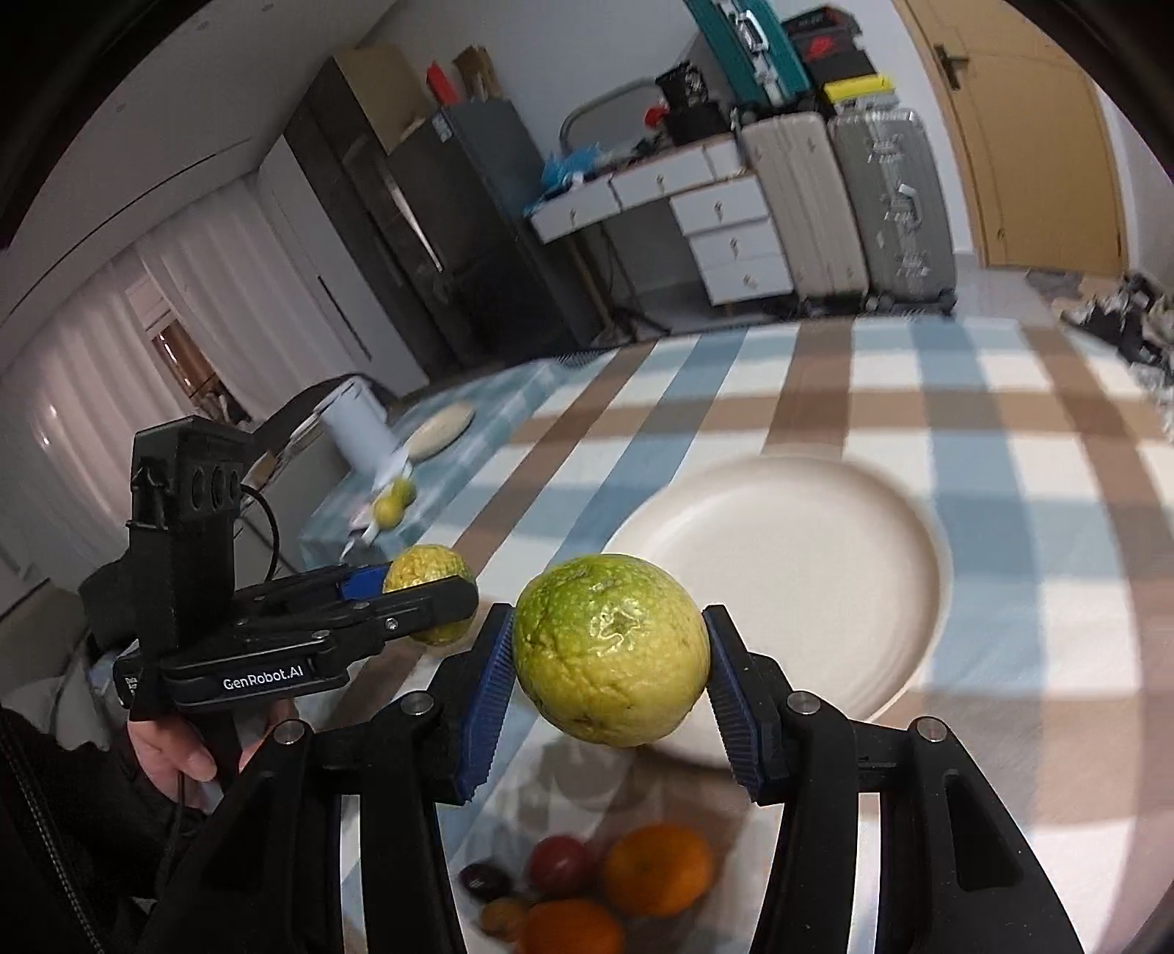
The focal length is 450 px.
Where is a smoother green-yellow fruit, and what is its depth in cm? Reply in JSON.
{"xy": [609, 637], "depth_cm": 9.3}
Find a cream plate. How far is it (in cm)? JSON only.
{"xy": [446, 425], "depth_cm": 94.7}
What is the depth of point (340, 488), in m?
1.09
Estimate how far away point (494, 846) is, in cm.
18.3
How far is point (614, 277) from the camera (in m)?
2.15
